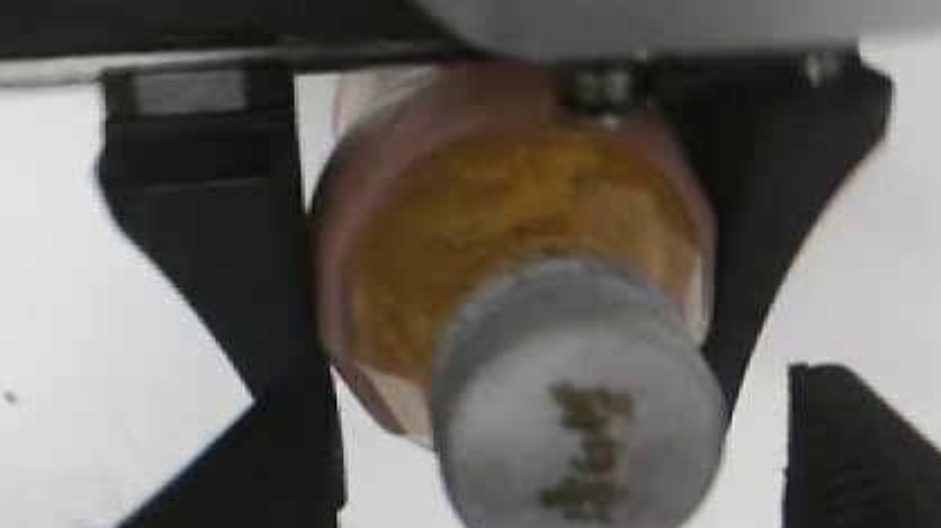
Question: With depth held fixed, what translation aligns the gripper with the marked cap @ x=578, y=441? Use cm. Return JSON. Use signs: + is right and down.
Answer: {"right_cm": 0.1, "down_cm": -0.7}

